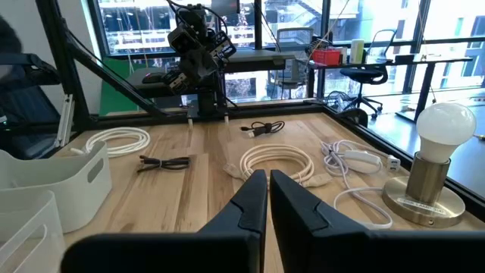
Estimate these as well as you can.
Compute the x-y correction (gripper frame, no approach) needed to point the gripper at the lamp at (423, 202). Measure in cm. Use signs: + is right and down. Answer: 23.4, 14.8
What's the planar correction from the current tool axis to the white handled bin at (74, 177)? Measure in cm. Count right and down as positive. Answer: -23.4, 10.3
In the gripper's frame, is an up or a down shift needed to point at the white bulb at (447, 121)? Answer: down
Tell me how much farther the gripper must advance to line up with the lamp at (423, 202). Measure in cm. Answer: 19.0
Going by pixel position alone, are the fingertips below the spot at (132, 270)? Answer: no
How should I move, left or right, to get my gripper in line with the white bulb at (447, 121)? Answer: right
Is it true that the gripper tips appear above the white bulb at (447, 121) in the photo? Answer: no
